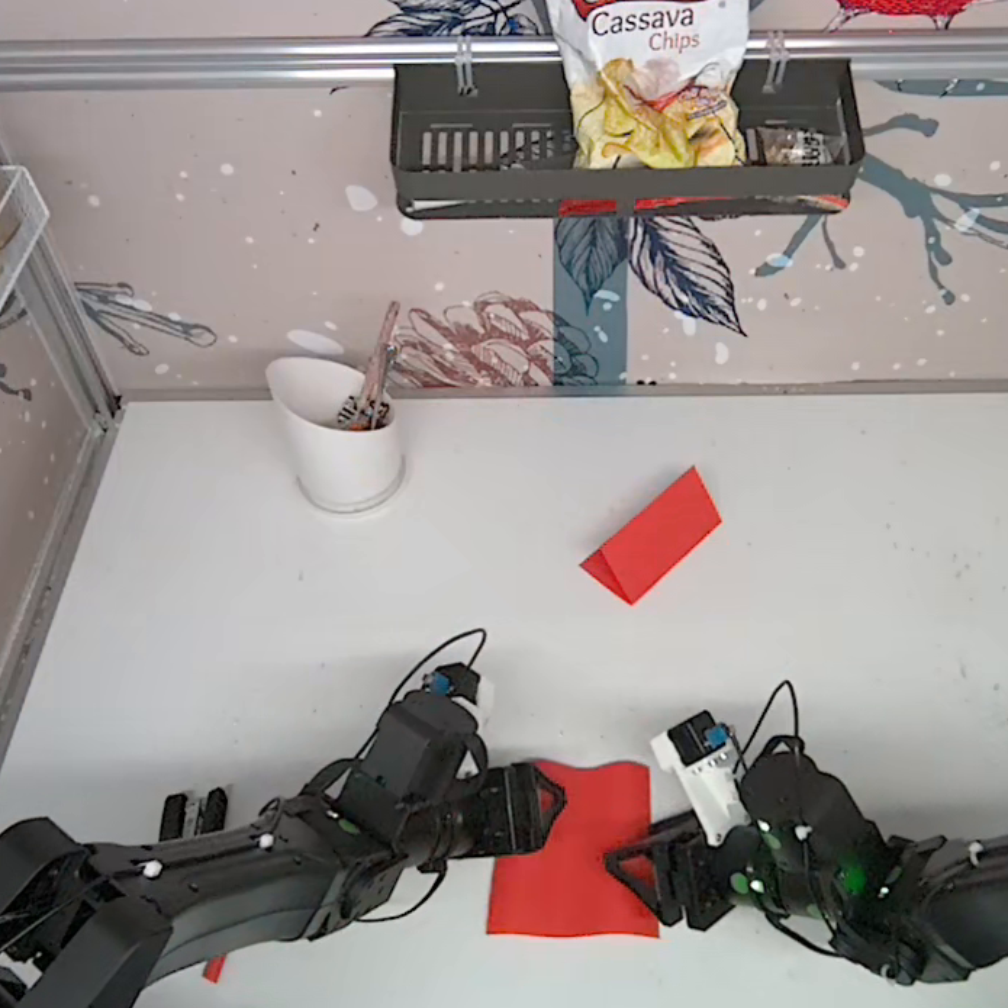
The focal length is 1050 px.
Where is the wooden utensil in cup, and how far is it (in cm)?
(370, 409), 111.1 cm
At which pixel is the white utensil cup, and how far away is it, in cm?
(337, 467), 109.1 cm
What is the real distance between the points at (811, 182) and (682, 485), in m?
0.324
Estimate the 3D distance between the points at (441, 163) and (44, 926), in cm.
68.1
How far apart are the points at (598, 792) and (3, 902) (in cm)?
54.7
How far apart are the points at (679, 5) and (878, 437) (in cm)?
56.7
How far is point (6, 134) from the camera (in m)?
1.012
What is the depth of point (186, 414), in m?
1.260
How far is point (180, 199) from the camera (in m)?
1.090
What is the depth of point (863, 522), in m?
1.108
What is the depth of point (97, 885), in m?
0.487
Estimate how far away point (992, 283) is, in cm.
120.5
